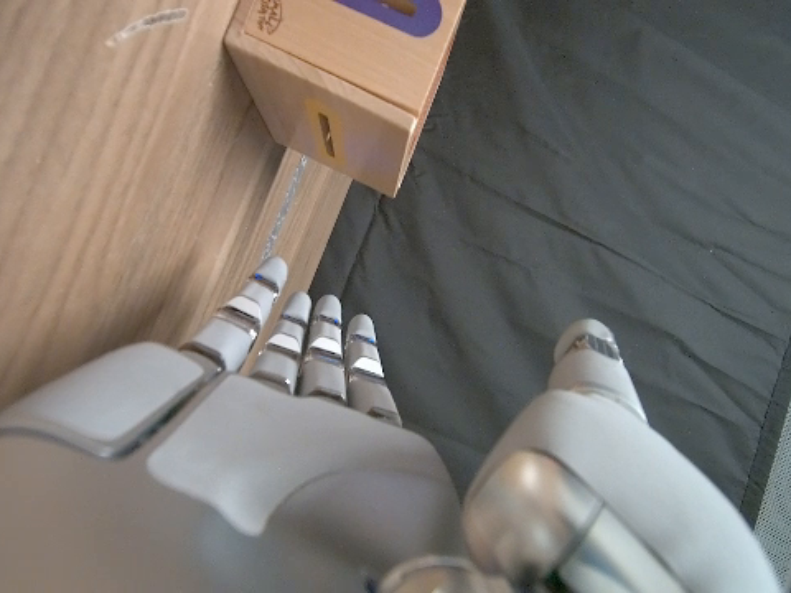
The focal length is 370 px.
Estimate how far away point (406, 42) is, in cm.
16.1
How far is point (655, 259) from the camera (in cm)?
61.8
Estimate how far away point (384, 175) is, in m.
0.216
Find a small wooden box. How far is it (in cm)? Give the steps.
Pixel: (336, 58)
Edges: (232, 25), (432, 100)
Size in the image = √((432 − 232)² + (100 − 25)²) = 214 px
Real size ≈ 9.2 cm
Depth = focal length × real size ÷ size in the image = 370 × 9.2 ÷ 214 = 15.9 cm
